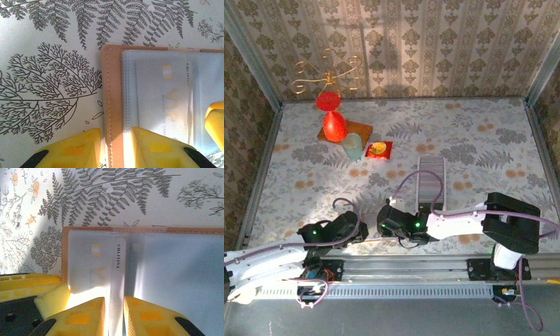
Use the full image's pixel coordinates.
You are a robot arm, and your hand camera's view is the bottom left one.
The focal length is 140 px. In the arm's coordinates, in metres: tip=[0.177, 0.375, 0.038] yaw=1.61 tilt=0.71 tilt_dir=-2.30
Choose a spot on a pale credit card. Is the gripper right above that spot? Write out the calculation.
Pale credit card: at (116, 273)
Where the gripper would land: (123, 298)
Gap right in the image ≈ -0.004 m
Gap up in the image ≈ 0.019 m
Image right, in the arm's axes = (cos(yaw), sin(yaw)) = (cos(1.61), sin(1.61)) = (-0.039, 0.999)
Image up, in the arm's axes = (-sin(yaw), cos(yaw)) = (-0.999, -0.039)
Move = gap right * image right + gap up * image up = -0.004 * (-0.039, 0.999) + 0.019 * (-0.999, -0.039) = (-0.019, -0.005) m
Goal = tip + move = (0.177, 0.375) + (-0.019, -0.005) = (0.158, 0.370) m
Length of the move = sqrt((-0.019)^2 + (-0.005)^2) = 0.01965 m
Lined up (within 0.02 m)? 0.01965 < 0.02, so yes
